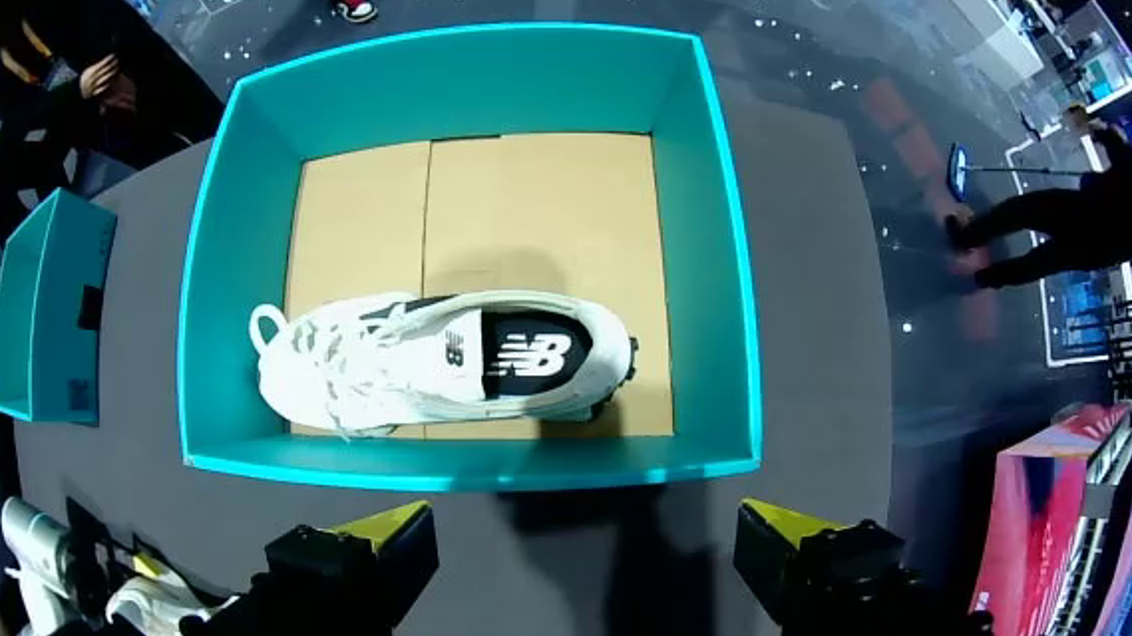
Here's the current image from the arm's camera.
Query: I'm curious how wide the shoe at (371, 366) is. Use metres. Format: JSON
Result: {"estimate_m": 0.071}
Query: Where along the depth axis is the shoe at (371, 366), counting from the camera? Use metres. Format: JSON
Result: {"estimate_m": 0.240}
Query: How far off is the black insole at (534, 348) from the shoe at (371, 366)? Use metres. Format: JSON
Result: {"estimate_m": 0.114}
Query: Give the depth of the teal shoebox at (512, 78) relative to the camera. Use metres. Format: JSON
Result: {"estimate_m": 0.276}
